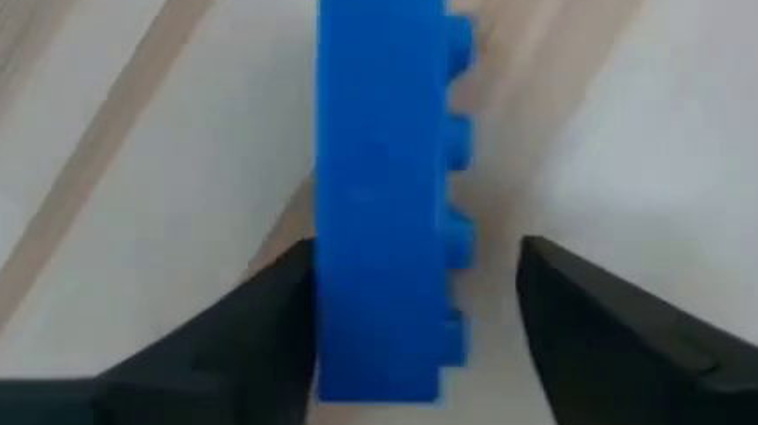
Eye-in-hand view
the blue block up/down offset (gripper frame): Up by 2.2 cm.
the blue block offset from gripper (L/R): Left by 0.8 cm.
